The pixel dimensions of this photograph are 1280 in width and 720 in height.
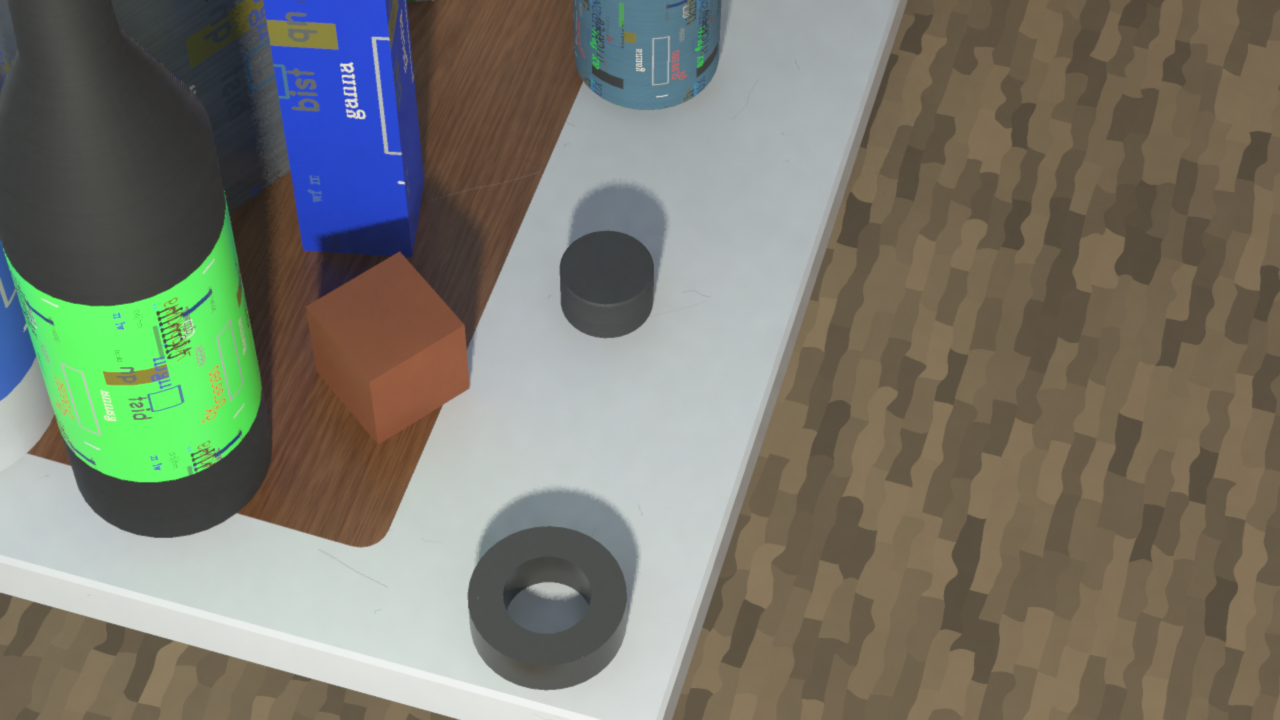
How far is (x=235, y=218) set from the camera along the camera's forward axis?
1.115 m

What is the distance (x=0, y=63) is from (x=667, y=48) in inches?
10.41

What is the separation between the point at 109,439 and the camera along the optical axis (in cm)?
97.6

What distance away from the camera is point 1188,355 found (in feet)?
6.497

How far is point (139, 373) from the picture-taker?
37.01 inches

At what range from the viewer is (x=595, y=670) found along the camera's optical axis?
996 millimetres

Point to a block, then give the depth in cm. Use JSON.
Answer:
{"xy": [389, 347], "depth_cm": 102.7}

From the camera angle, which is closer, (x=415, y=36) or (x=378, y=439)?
(x=378, y=439)

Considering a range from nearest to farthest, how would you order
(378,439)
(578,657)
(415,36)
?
(578,657)
(378,439)
(415,36)

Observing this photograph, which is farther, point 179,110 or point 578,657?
point 578,657

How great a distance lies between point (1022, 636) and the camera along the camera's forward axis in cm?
185.0

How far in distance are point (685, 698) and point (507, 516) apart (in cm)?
80.7

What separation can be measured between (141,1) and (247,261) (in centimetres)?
14.6

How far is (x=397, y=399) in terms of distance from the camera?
40.94 inches

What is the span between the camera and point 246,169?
110.4cm

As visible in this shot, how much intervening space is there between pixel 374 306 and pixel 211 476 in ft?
0.296

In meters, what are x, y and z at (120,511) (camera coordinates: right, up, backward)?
(-0.193, -0.056, -1.020)

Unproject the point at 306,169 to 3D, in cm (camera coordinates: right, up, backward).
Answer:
(-12.9, 7.4, -106.1)
